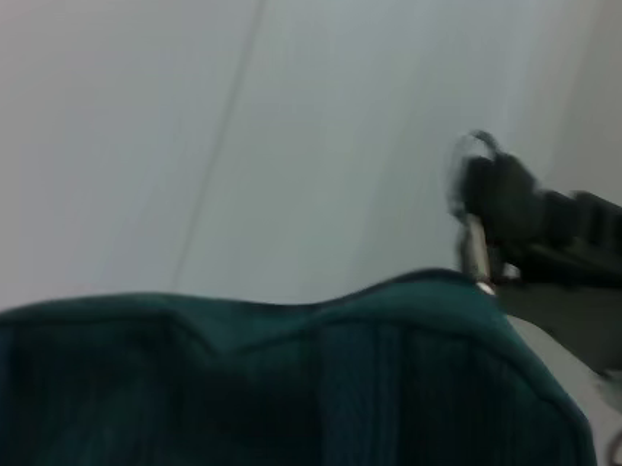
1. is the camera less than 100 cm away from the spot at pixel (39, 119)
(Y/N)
Y
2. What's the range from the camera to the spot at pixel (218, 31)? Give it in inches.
approx. 24.9 in
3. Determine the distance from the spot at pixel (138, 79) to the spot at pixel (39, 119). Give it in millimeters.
approx. 84 mm
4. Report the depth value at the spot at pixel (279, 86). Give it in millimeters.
approx. 721 mm
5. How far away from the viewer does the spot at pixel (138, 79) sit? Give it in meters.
approx. 0.574 m
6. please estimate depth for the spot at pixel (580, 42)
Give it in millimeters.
approx. 1510 mm
